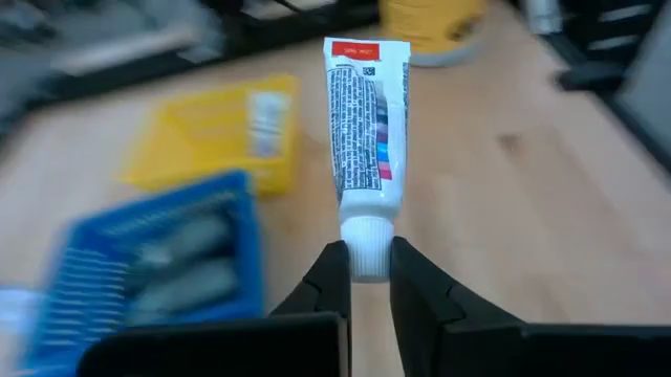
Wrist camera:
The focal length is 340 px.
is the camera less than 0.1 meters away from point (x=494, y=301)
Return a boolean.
false
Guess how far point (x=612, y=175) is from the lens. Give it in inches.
In camera coordinates, point (x=612, y=175) has a depth of 9.9 inches.
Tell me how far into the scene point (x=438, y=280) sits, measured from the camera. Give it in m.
Point (x=438, y=280) is at a depth of 0.076 meters.
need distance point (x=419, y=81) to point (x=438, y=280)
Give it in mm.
The Euclidean distance from point (x=419, y=81) to point (x=438, y=280) measures 334 millimeters.
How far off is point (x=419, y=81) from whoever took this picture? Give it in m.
Point (x=419, y=81) lies at roughly 0.371 meters from the camera.
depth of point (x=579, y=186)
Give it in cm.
Point (x=579, y=186) lies at roughly 25.3 centimeters from the camera.
